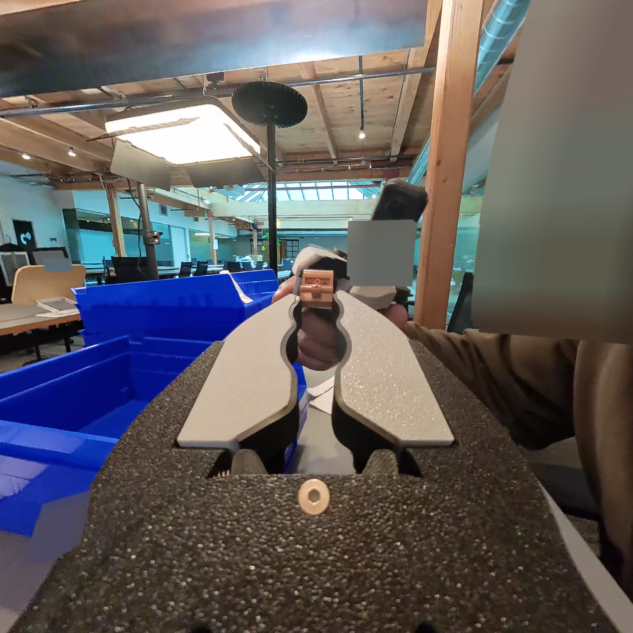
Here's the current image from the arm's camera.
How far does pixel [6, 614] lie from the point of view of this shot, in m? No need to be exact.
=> ~0.19 m
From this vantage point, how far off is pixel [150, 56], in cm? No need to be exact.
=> ~202 cm
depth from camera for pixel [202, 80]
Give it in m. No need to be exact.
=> ~3.28 m
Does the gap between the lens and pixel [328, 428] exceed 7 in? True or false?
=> true
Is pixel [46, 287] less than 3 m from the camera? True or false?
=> true
